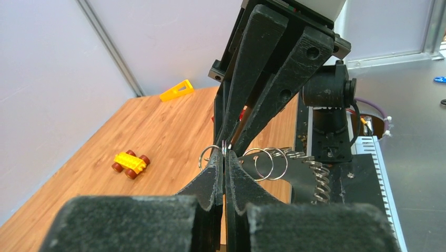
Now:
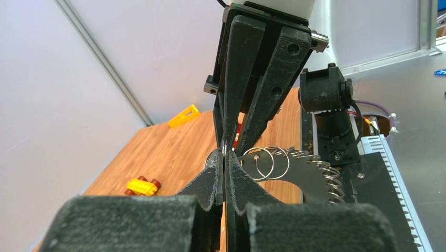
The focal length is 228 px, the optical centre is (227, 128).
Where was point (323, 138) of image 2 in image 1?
[318, 133]
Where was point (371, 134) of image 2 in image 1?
[364, 134]
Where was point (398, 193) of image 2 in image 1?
[383, 197]
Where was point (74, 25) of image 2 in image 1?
out of view
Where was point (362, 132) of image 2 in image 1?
[357, 132]
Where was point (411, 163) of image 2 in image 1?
[399, 168]
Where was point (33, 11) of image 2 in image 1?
out of view
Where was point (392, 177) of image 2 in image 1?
[380, 180]
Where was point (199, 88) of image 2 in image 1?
[195, 63]
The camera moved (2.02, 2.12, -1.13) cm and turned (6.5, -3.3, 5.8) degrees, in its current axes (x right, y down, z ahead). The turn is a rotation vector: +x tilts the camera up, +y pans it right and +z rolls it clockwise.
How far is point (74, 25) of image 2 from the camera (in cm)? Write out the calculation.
Same point in image 1: out of view, so can't triangulate
Depth by eye: about 82.8 cm
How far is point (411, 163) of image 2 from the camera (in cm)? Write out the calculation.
Same point in image 1: (399, 168)
Lens distortion: small
Corrected for the turn = (399, 168) rotated by (-6.5, 3.3, -5.8) degrees = (430, 178)
Shift in x = 430 - 411 = 19 px
Pixels from centre = 430 - 227 = 203 px
Depth = (focal length * move right - pixels from centre * move ahead) / shift = (228 * 2.02 - 203 * (-1.13)) / 19 = (460.56 - (-229.39)) / 19 = 689.95 / 19 = 36.3 cm
